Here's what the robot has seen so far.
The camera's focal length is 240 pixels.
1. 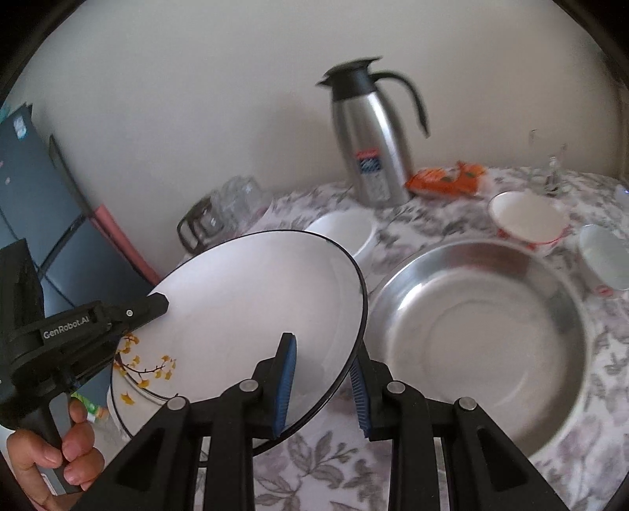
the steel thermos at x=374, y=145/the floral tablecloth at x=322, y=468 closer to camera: the floral tablecloth
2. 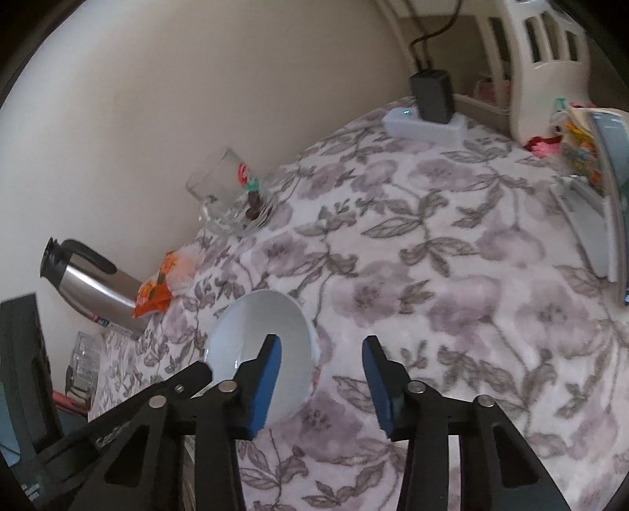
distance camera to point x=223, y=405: 0.067 m
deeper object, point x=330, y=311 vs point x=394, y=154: point x=394, y=154
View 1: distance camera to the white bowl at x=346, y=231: 0.361 m
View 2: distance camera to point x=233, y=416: 0.067 m
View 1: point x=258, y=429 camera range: 0.065 m
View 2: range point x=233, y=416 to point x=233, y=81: 0.446 m
